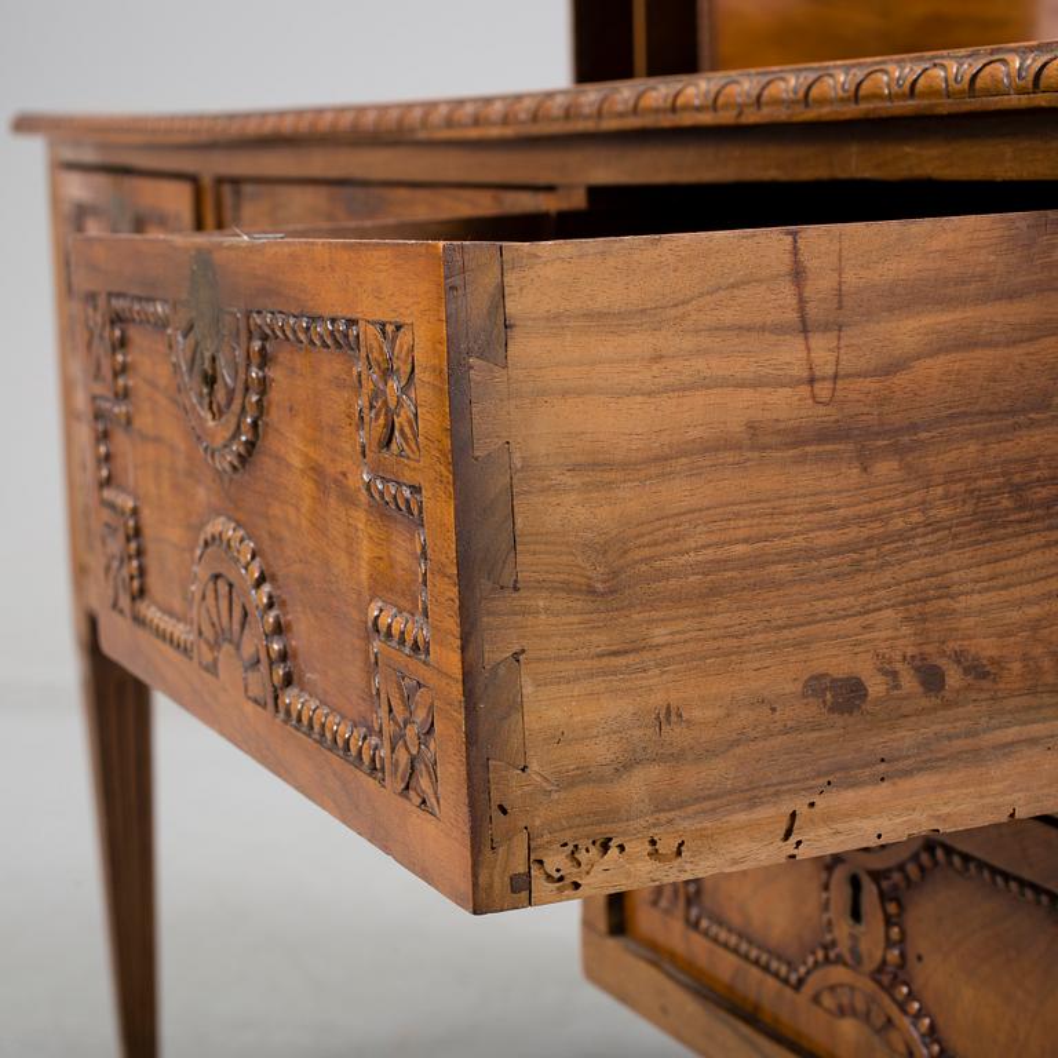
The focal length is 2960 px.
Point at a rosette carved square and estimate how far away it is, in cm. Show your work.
Position in the image: (411, 737)
Endpoints: (383, 659), (424, 810)
Apparent size = √((424 - 383)² + (810 - 659)²) = 156 px
Real size ≈ 4.6 cm
Distance from the camera = focal length × real size / apparent size = 2960 × 4.6 / 156 = 87.3 cm
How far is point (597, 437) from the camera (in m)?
0.824
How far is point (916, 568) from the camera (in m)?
0.874
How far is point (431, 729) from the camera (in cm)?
85.0
